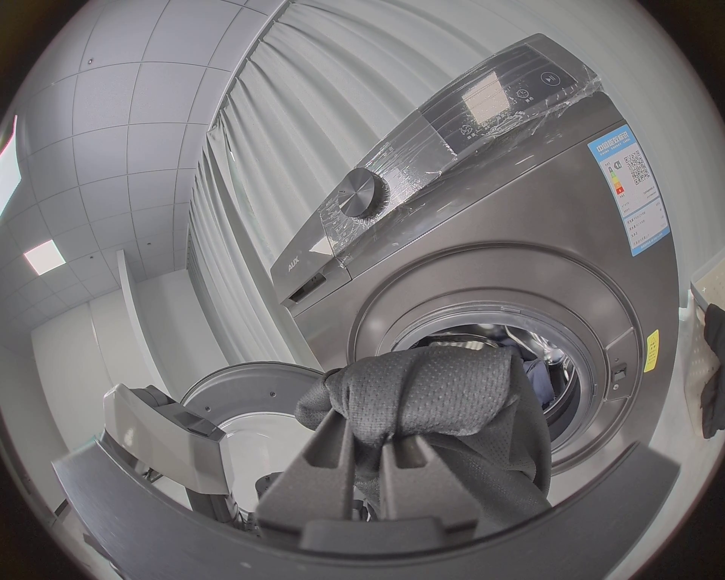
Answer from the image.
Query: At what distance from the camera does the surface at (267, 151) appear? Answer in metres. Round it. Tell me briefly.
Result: The camera is 1.06m from the surface at (267, 151).
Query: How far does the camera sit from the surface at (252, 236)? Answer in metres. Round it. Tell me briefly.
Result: It's about 1.31m away.
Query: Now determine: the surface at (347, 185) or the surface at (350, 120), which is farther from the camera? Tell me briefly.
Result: Looks like the surface at (350, 120).
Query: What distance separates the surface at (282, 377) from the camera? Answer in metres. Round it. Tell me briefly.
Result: Around 0.30m.
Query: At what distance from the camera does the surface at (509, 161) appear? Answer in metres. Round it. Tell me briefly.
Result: 0.13m from the camera.
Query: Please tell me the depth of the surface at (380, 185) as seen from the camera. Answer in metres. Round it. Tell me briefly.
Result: Estimated at 0.20m.
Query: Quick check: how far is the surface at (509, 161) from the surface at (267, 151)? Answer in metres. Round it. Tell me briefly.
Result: roughly 1.45m
